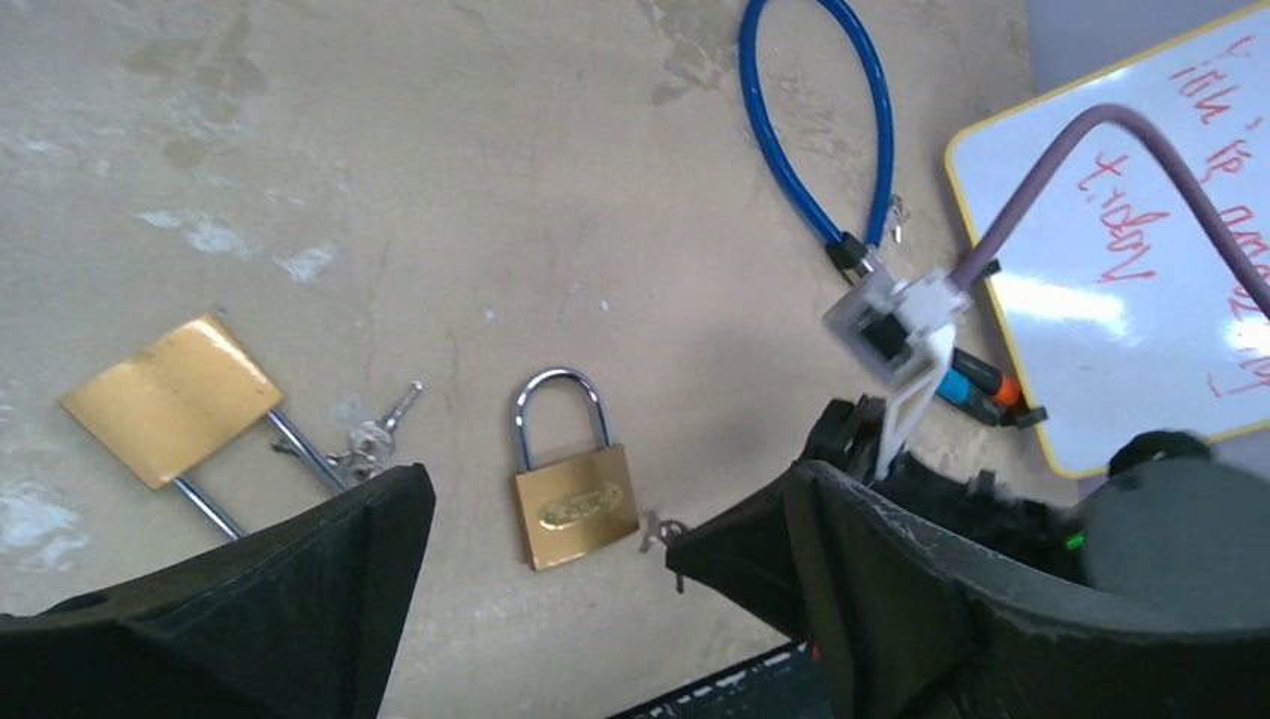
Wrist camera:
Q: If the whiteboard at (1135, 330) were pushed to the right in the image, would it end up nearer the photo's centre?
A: No
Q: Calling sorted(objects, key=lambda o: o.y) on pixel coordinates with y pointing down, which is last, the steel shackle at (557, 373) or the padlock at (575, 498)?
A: The padlock
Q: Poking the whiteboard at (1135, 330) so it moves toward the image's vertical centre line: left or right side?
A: Right
